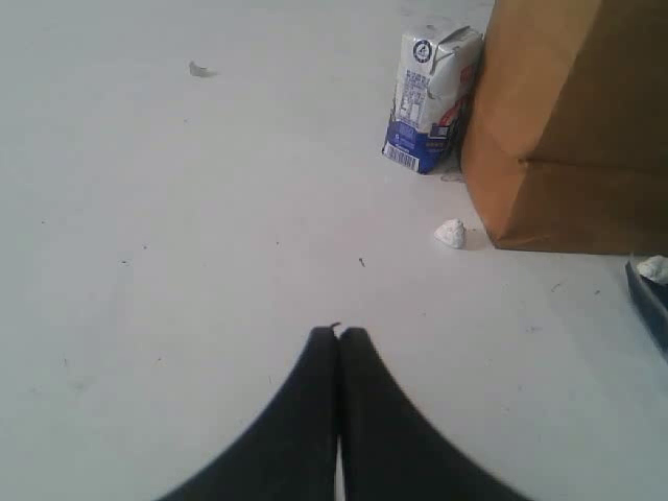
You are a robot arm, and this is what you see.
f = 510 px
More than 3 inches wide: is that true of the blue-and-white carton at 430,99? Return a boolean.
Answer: False
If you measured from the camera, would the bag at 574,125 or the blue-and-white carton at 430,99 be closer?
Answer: The bag
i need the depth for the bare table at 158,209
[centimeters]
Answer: Around 34.6 centimeters
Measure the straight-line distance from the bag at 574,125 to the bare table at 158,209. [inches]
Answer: Around 10.2 inches
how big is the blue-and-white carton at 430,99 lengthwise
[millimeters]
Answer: Around 106 millimeters
